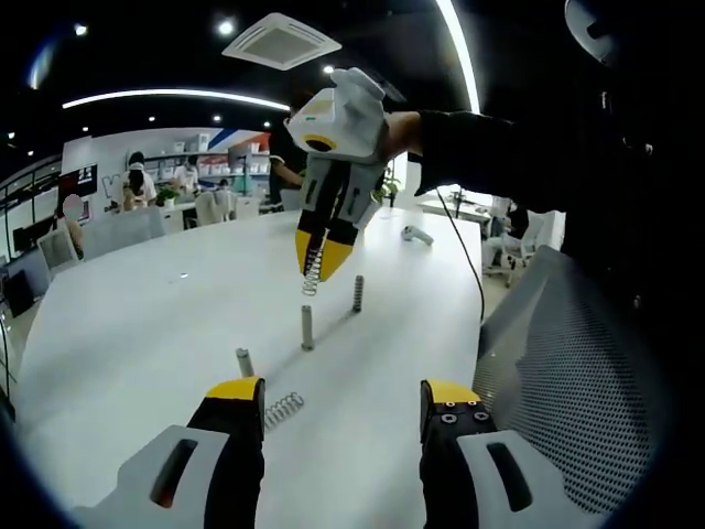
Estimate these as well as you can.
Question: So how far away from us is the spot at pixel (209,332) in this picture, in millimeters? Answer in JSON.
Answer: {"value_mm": 280}

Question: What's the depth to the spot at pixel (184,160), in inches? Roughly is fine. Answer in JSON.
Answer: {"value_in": 130}

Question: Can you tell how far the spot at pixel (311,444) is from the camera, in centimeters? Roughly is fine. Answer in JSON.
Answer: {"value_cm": 16}

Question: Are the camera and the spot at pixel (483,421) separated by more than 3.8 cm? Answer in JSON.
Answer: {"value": true}

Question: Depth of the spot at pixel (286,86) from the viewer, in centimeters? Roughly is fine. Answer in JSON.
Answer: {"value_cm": 305}

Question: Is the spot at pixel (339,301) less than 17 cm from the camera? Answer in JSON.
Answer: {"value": false}

